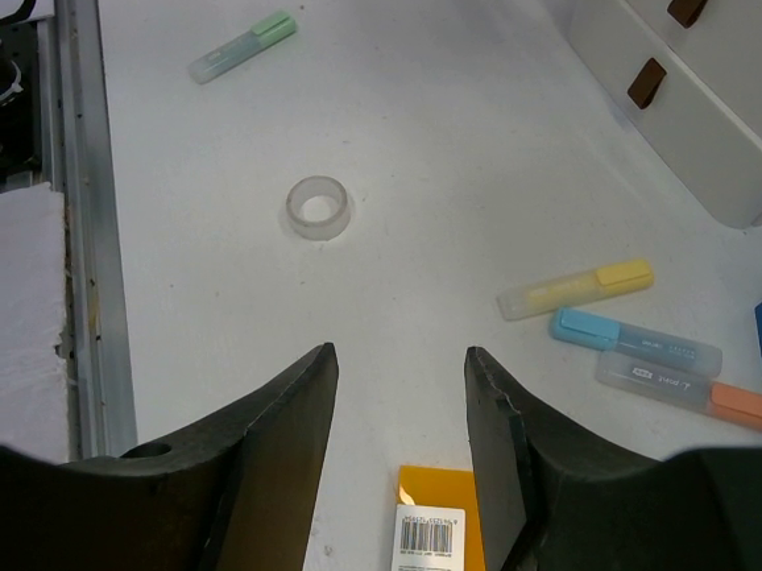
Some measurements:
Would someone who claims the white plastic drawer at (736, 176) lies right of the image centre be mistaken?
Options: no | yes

no

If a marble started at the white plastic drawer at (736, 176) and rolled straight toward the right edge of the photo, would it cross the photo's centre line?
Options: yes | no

no

